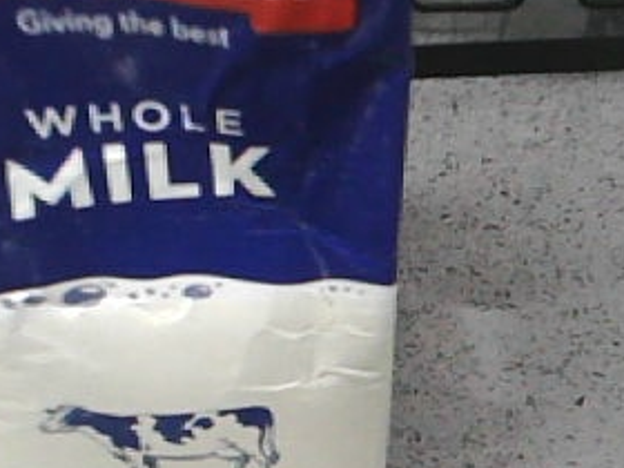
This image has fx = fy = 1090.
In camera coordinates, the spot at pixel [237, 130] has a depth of 0.15 m.
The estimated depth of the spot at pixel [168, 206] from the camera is 0.16 m.
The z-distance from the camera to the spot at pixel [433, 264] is 0.32 m.
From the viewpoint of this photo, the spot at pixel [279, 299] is 0.17 m away.
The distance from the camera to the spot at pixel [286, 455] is 0.19 m.
